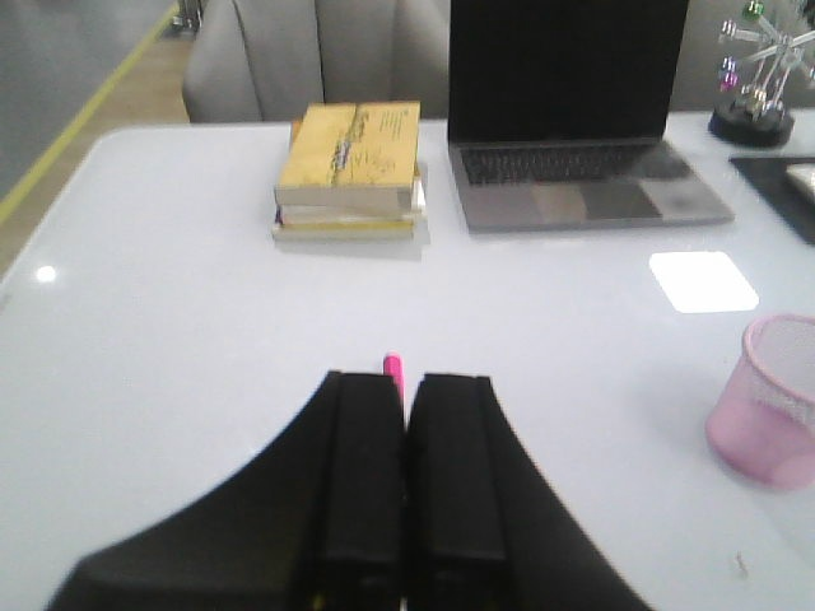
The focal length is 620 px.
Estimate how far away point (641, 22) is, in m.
0.780
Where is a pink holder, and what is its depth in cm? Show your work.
Pixel: (762, 419)
Edge pixels: (760, 320), (760, 481)
Apparent span = 481 − 320 = 161 px
Actual span ≈ 11.4 cm
Depth = focal length × actual span ÷ apparent span = 620 × 11.4 ÷ 161 = 43.9 cm
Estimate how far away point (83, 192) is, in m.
0.743
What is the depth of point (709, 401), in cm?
50.8
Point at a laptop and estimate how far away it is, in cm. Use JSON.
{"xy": [562, 83], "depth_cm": 80.9}
